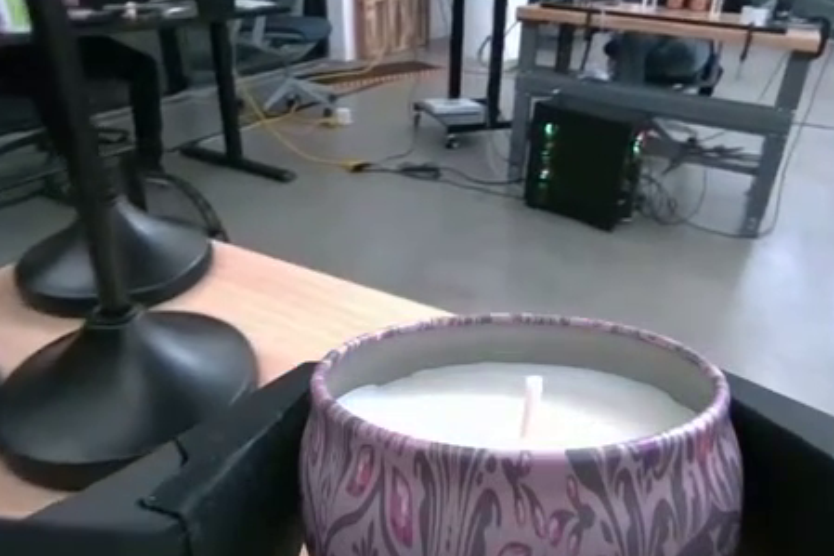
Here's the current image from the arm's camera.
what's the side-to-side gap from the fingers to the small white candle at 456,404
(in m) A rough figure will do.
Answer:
Roughly 0.01 metres left for the small white candle at 456,404.
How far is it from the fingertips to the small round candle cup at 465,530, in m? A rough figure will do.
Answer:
The fingertips are 0.05 metres from the small round candle cup at 465,530.
